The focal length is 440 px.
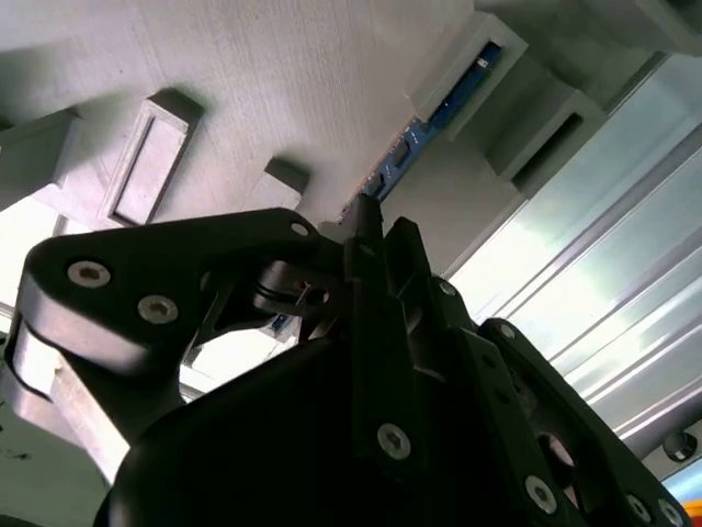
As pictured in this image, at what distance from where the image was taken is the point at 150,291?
7.7cm

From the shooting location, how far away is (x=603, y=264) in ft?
0.65

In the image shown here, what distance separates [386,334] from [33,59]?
0.536 feet

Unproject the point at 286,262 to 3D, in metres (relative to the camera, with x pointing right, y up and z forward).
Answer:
(-0.015, -0.001, 0.106)

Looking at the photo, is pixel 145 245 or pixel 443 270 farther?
pixel 443 270

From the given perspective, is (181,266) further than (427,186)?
No

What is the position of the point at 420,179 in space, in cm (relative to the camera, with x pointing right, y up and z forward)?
(2.8, 3.2, 17.3)

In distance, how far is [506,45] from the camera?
4.93 inches

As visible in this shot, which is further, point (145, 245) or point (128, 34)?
point (128, 34)

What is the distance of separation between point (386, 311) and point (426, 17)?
0.343 ft

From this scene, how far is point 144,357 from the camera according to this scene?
69 mm

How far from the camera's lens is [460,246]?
0.619ft

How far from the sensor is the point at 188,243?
0.09 meters

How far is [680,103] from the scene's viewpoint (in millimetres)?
159

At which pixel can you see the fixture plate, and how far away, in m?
(274, 66), 0.153 m

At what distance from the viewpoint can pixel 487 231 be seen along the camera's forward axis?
0.628ft

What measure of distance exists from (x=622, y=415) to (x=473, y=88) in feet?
0.72
